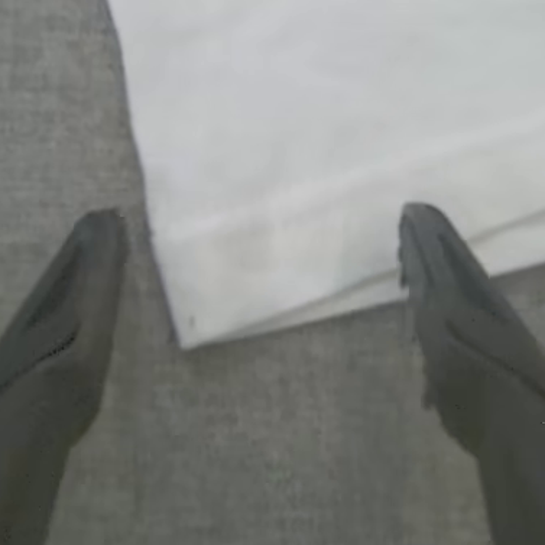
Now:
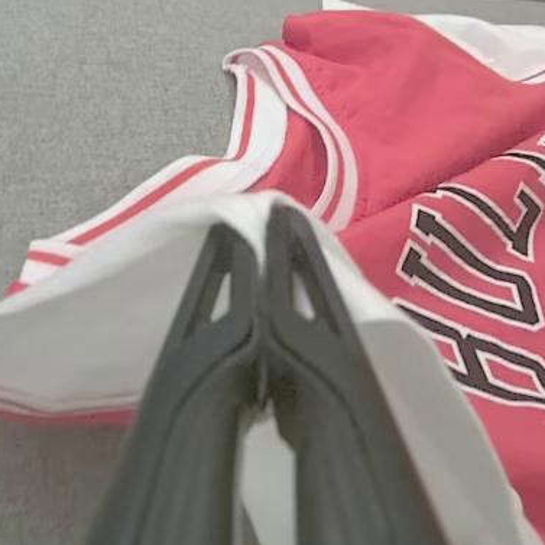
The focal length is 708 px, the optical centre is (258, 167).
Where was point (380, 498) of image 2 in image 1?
on the gripper
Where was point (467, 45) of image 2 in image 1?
out of view
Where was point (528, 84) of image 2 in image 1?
out of view
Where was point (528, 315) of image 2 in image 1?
out of view
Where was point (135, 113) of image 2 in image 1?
out of view
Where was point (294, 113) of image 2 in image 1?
out of view
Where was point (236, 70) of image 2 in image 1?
out of view
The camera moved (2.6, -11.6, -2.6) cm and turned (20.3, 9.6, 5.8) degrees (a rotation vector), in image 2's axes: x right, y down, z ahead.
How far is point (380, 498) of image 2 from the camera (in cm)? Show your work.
Same point in image 1: it moves with the camera, so can't triangulate
Depth by eye ≈ 6.2 cm
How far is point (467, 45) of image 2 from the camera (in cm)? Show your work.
Same point in image 1: out of view, so can't triangulate
Depth by eye ≈ 33.3 cm
